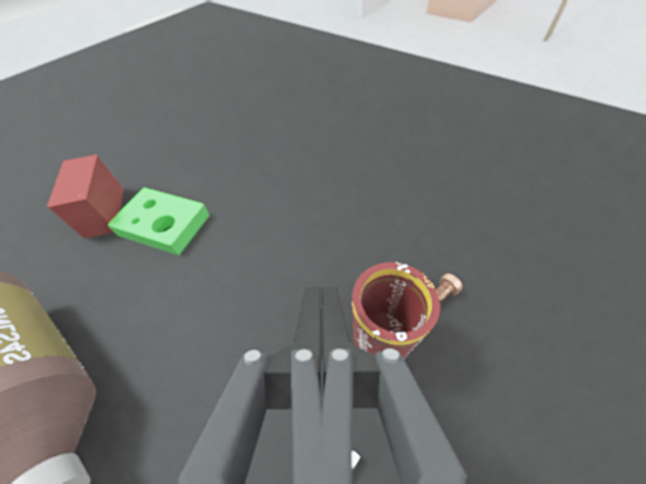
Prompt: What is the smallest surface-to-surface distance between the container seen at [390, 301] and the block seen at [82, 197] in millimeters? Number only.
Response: 224

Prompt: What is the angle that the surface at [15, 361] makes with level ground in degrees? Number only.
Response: 47

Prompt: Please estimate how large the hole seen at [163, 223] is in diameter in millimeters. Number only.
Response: 20

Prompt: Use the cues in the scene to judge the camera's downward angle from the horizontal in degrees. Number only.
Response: 54

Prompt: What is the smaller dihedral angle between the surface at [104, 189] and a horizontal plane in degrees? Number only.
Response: 90

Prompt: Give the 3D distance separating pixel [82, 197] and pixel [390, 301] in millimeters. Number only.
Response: 248

